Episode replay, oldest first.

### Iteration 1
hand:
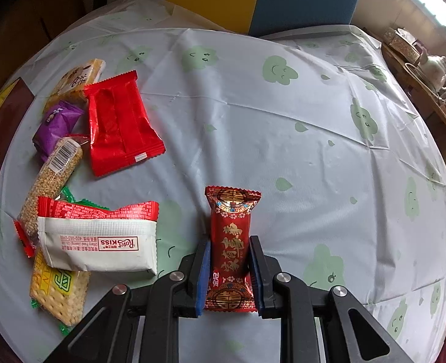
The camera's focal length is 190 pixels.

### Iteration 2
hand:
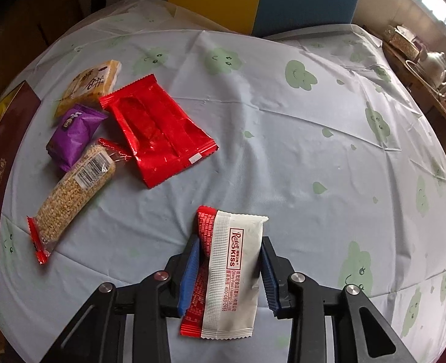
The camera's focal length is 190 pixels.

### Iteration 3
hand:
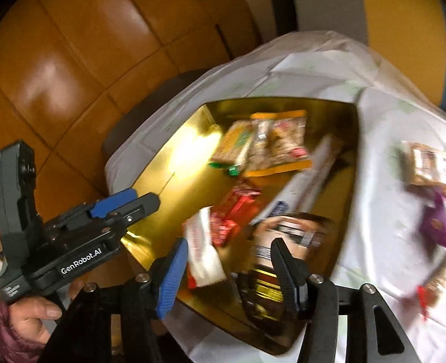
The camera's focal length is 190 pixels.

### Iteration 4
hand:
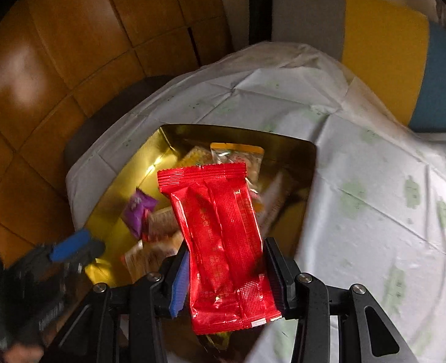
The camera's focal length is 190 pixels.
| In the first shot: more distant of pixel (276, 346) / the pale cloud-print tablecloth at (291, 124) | The pale cloud-print tablecloth at (291, 124) |
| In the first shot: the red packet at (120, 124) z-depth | 5.5 inches |
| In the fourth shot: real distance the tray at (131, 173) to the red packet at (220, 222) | 9.9 inches |
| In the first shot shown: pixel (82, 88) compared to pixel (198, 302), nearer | Pixel (198, 302) |
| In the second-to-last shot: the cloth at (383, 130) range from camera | 7.9 inches |
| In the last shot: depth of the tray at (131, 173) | 11.9 inches |
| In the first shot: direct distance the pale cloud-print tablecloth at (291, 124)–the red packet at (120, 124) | 6.2 inches |
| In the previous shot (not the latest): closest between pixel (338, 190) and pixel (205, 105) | Pixel (338, 190) |
